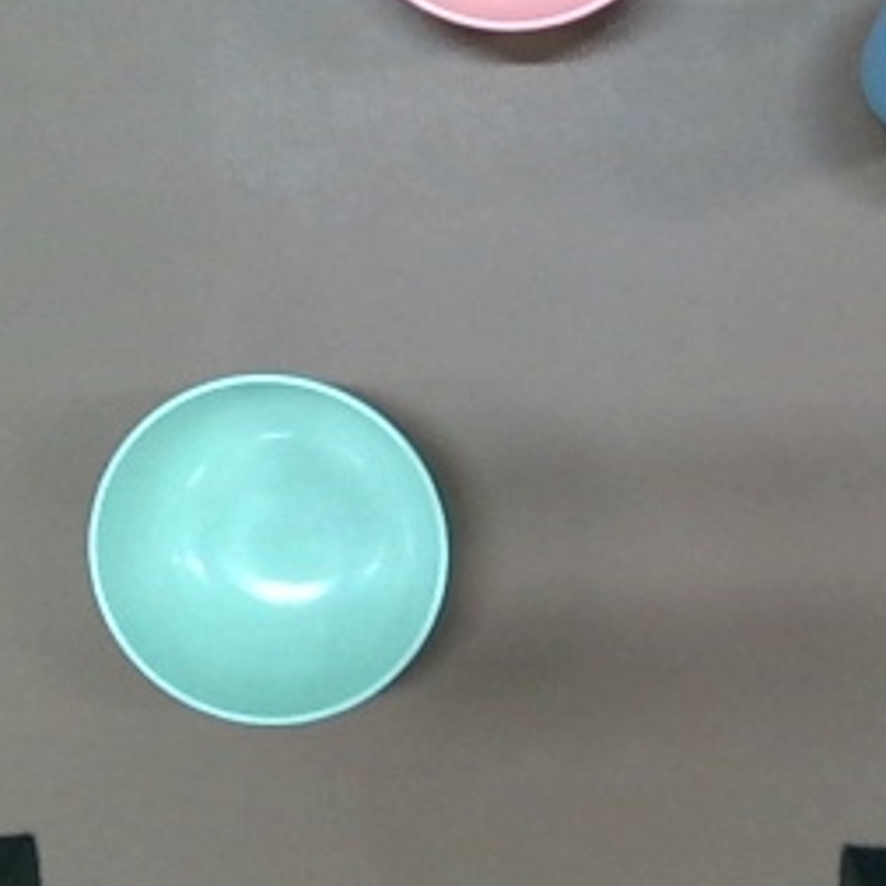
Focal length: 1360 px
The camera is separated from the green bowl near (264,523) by 22.1 inches.
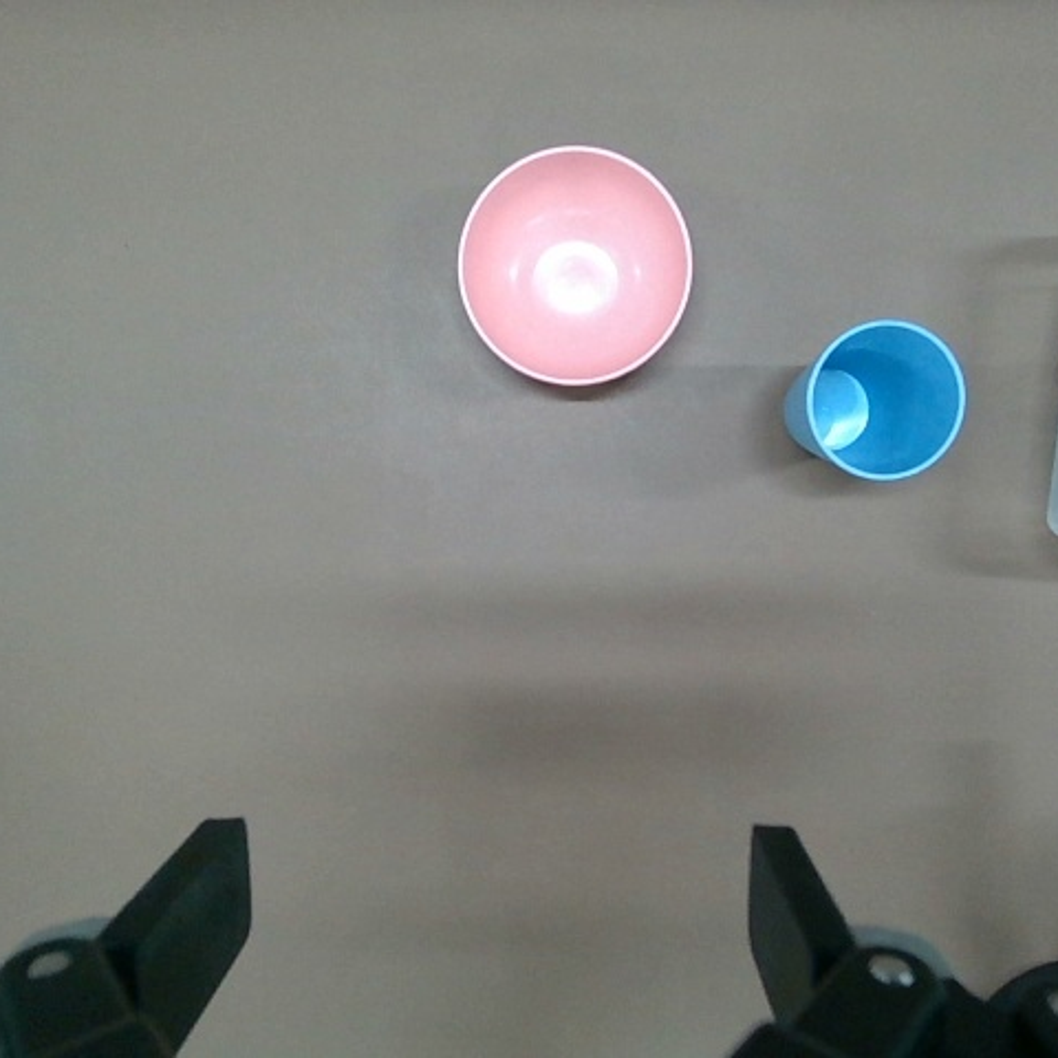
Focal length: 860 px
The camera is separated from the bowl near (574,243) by 20.9 inches.
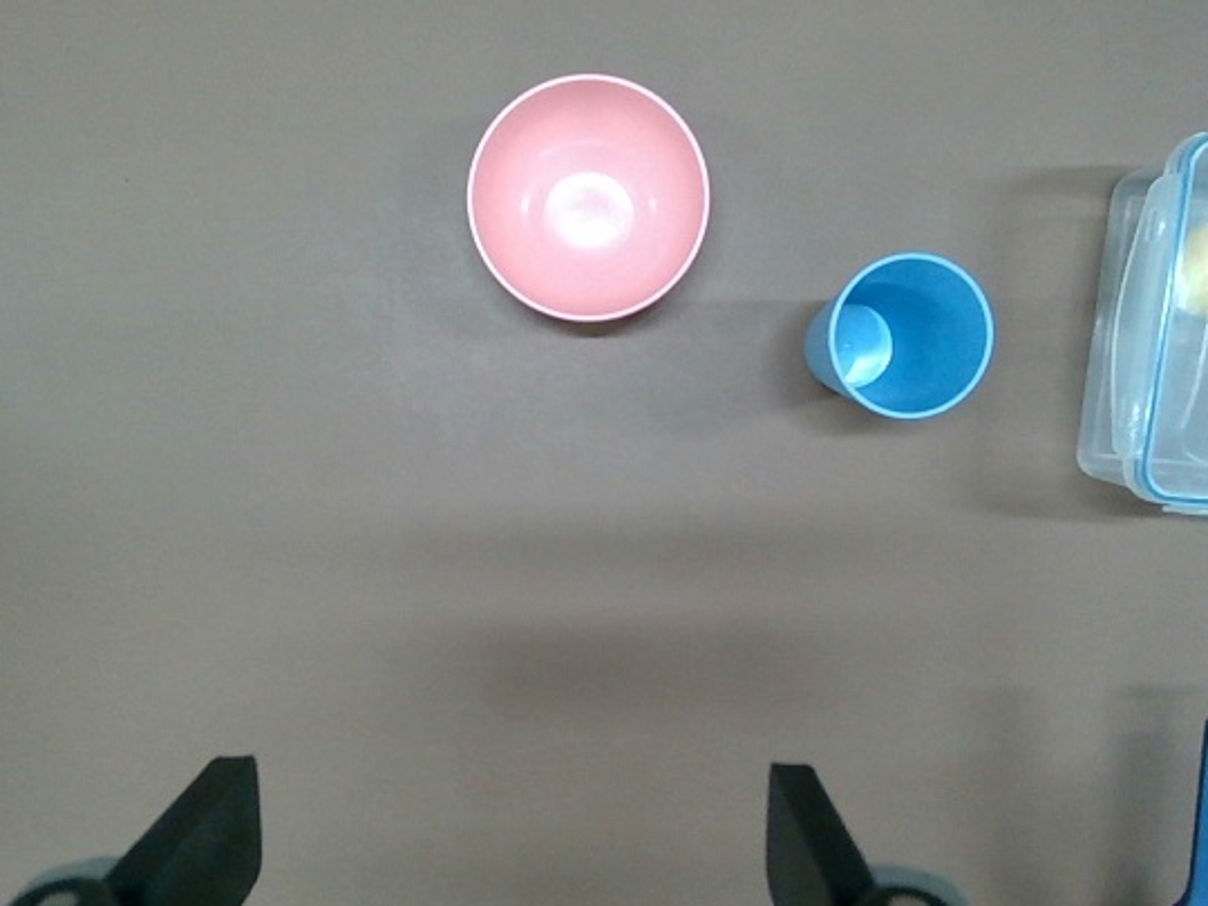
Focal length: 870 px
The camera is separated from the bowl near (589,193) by 20.6 inches.
